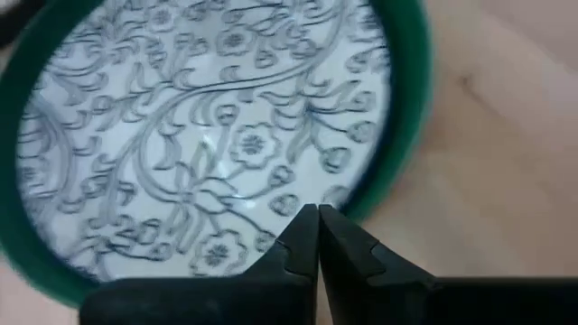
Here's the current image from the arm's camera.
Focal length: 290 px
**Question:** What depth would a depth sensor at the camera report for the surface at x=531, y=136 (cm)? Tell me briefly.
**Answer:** It's about 14.5 cm away.

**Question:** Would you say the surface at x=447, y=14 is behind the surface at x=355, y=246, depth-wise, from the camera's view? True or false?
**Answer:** true

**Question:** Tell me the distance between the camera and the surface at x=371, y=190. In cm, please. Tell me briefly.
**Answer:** 13.6 cm, roughly.

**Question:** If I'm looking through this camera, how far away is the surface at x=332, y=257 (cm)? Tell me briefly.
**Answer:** 8.1 cm.

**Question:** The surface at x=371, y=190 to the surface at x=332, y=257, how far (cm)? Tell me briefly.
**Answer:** They're about 6.2 cm apart.

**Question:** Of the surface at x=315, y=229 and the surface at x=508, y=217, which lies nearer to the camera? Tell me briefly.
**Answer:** The surface at x=315, y=229 is closest.

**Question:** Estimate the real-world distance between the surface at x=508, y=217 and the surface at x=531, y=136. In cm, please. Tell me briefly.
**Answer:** ~4.5 cm

